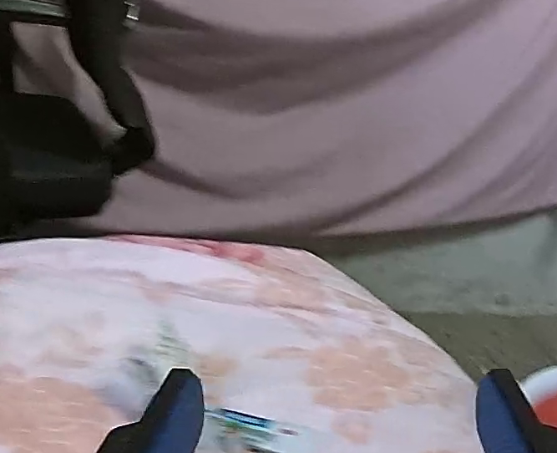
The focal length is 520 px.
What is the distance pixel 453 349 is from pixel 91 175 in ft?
3.337

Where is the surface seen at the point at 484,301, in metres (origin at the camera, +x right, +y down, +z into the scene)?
(0.598, 0.217, 1.398)

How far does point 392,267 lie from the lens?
1.302 meters

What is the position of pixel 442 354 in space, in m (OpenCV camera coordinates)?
(0.116, 0.091, 0.345)

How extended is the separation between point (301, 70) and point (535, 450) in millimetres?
996

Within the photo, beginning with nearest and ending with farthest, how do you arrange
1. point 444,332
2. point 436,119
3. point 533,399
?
point 533,399
point 436,119
point 444,332

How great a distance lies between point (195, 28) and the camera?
0.915m

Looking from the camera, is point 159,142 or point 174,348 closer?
point 174,348

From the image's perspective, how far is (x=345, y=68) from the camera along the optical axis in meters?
1.022

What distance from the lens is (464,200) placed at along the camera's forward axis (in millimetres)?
1187

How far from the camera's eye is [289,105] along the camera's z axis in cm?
104.7

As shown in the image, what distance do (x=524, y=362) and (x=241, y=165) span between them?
2.968 feet

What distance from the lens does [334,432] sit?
24.5 centimetres

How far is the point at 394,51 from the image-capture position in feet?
3.342

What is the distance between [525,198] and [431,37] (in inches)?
19.76

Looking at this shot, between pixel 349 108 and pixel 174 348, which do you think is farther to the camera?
pixel 349 108

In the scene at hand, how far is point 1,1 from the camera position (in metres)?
0.376

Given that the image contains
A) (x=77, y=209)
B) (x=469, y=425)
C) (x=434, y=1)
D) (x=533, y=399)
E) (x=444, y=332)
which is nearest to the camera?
(x=469, y=425)

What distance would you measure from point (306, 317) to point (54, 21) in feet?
1.131

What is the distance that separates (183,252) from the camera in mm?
349

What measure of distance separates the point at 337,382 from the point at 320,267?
0.448ft

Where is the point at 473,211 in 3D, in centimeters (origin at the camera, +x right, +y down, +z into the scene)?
(47.9, -3.9, 120.7)

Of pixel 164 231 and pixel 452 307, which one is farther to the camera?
pixel 452 307
